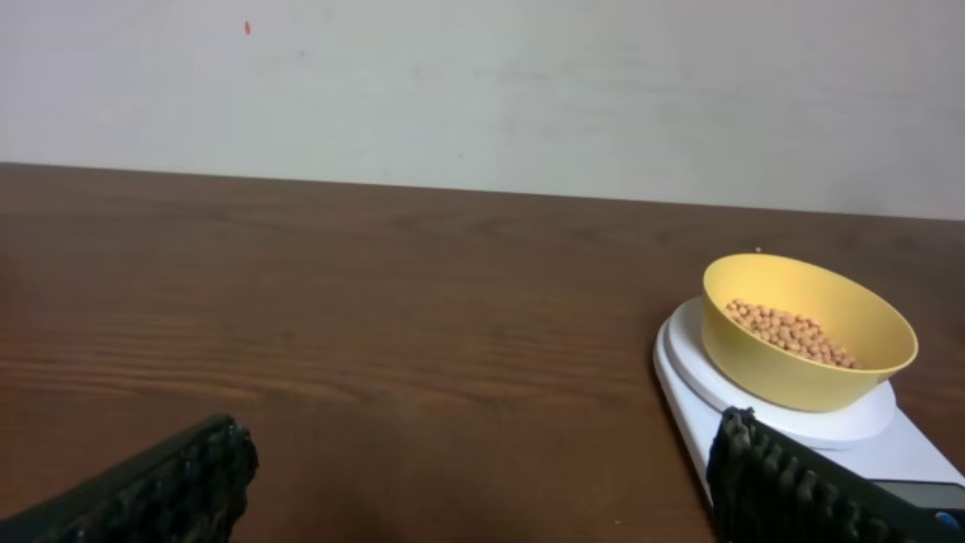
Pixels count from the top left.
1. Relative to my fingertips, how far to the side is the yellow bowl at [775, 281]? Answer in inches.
8.2 inches to the right
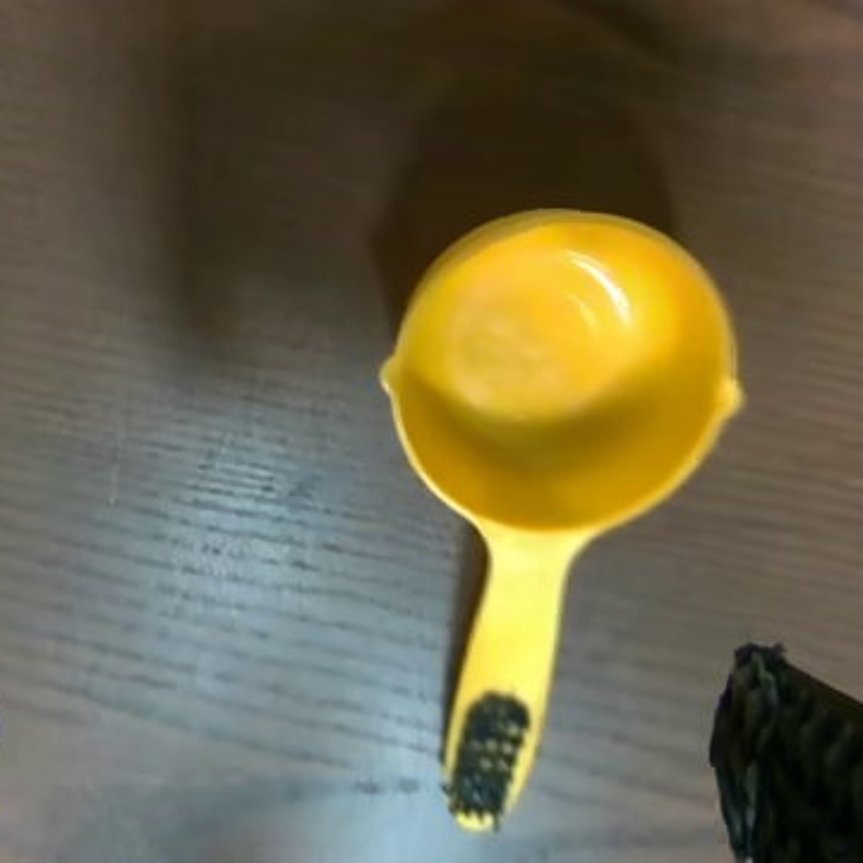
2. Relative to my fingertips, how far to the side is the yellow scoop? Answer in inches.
1.8 inches to the right
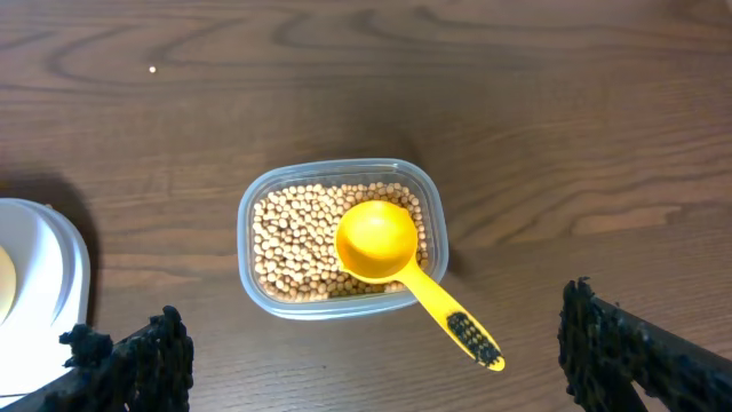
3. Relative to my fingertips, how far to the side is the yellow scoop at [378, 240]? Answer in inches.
0.4 inches to the right
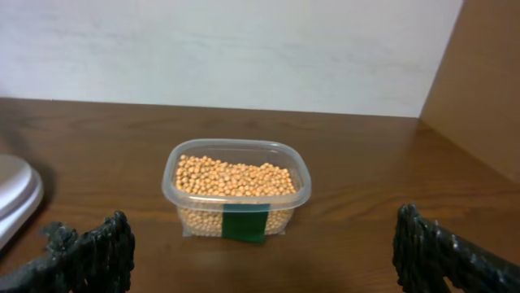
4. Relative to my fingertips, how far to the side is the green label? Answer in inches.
0.7 inches to the left
